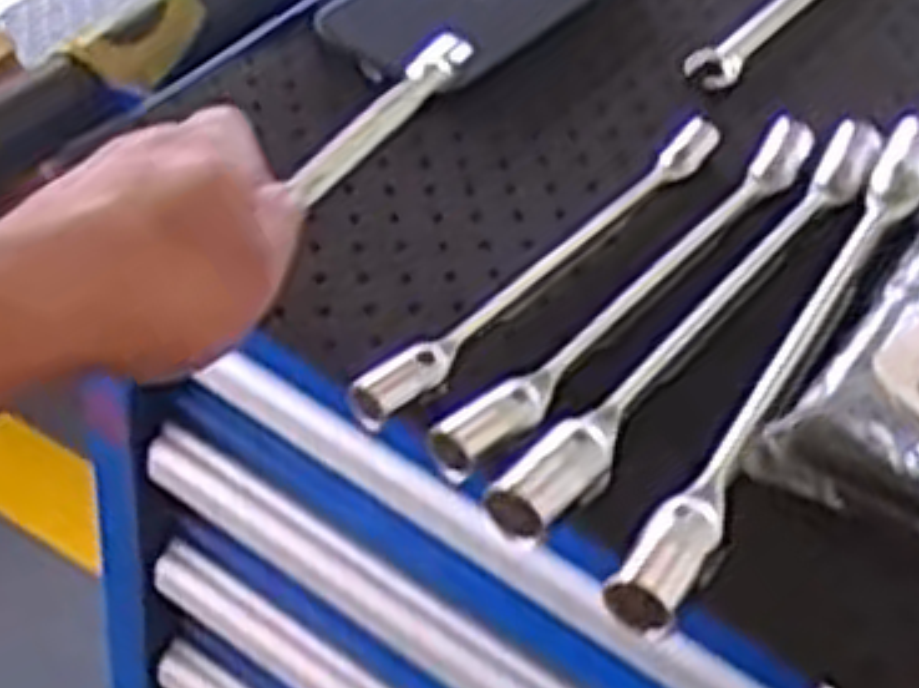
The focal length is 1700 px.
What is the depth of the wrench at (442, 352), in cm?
60.6
